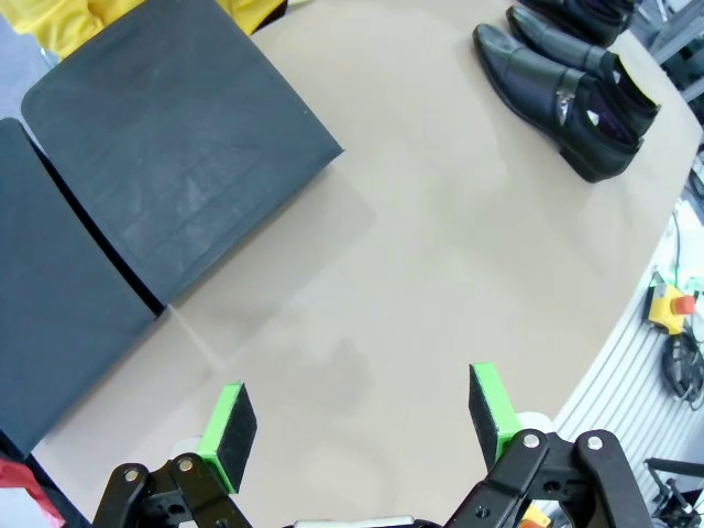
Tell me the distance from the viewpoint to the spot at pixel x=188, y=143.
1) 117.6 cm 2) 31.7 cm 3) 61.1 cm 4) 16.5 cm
2

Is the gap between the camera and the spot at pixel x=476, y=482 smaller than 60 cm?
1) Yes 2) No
1

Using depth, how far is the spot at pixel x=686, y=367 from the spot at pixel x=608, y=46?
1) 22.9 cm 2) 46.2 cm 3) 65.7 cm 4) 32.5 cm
3

